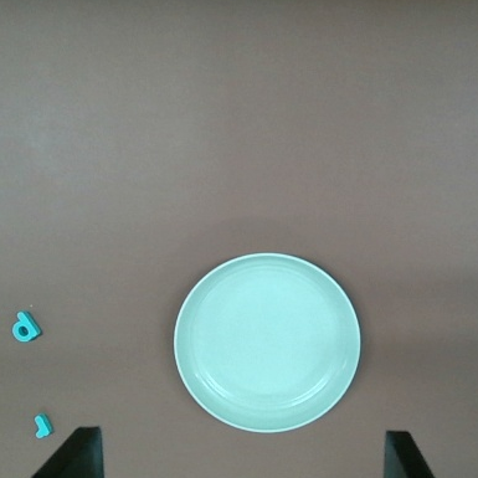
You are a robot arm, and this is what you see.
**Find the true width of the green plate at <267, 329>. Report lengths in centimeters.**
It measures about 19.8 centimeters.

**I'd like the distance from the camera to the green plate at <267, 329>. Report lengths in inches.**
20.9 inches, roughly.

